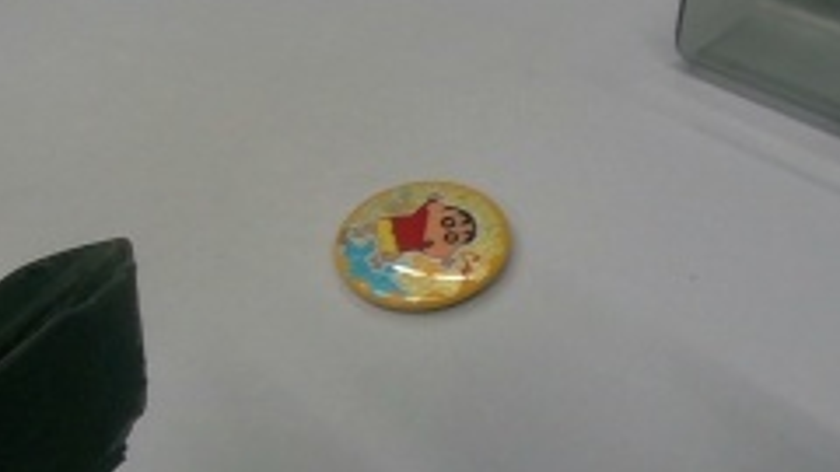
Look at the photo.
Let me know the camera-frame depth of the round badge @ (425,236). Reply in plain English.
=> The z-distance from the camera to the round badge @ (425,236) is 19.1 centimetres.
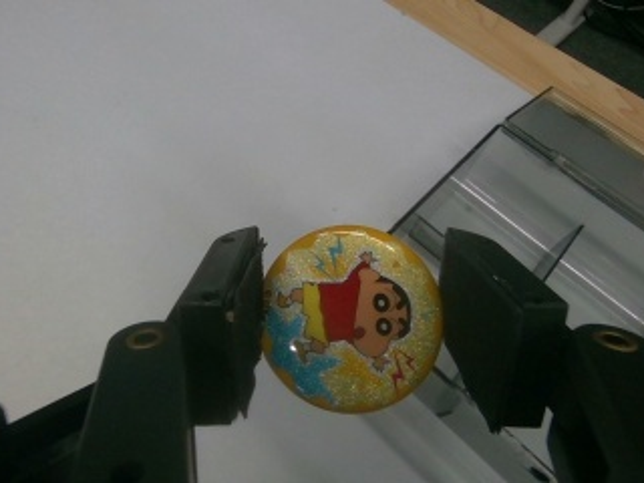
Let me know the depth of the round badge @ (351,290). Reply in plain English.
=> The z-distance from the camera to the round badge @ (351,290) is 8.8 centimetres.
